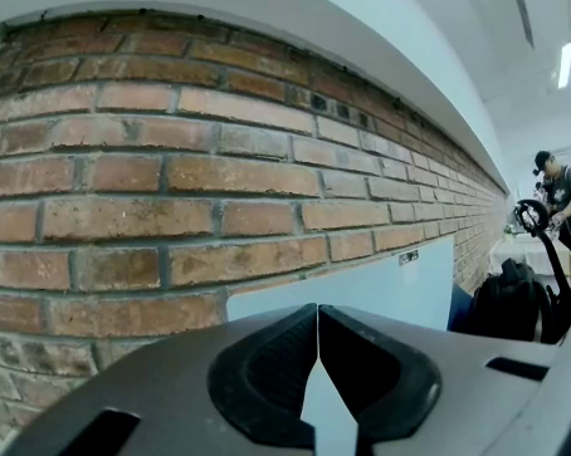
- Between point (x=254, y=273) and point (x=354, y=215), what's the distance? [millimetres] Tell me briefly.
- A string stretched from point (x=254, y=273) to point (x=354, y=215) would measure 213 mm.
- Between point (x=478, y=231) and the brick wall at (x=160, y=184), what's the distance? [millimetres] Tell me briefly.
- A string stretched from point (x=478, y=231) to the brick wall at (x=160, y=184) would measure 1413 mm.
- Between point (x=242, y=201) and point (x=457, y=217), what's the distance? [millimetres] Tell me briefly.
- A string stretched from point (x=242, y=201) to point (x=457, y=217) would measure 859 mm.
